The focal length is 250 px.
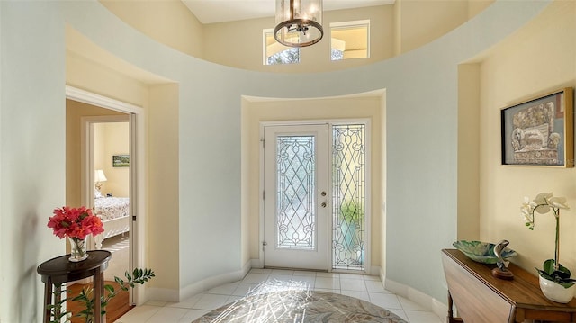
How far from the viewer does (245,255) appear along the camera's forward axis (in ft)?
11.0

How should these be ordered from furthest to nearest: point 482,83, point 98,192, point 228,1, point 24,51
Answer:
point 98,192
point 228,1
point 482,83
point 24,51

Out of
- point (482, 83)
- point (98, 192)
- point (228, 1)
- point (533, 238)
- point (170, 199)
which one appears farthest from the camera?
point (98, 192)

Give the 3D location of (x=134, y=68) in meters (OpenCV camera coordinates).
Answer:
(-1.38, -0.84, 2.24)

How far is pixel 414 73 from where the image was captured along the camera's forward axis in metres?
2.61

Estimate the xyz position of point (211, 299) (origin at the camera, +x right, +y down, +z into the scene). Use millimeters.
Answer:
(-841, 1522, 2746)

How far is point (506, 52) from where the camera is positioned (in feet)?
6.17

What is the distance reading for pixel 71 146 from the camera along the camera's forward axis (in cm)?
296

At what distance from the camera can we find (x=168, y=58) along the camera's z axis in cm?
254

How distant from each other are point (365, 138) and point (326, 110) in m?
0.65

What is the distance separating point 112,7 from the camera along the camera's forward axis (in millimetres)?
2277

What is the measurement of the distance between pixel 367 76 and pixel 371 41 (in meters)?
0.69

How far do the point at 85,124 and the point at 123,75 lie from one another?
3.57ft

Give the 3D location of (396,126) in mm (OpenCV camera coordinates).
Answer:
(1217, -394, 2789)

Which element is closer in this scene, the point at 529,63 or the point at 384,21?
the point at 529,63

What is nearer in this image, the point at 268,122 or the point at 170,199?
the point at 170,199

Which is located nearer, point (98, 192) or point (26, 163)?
point (26, 163)

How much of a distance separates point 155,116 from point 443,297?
3420mm

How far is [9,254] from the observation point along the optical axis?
1286 millimetres

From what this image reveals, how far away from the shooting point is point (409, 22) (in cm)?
292

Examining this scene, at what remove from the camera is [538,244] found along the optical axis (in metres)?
1.62

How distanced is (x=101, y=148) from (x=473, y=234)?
7120 mm

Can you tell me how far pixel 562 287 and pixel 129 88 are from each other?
348cm
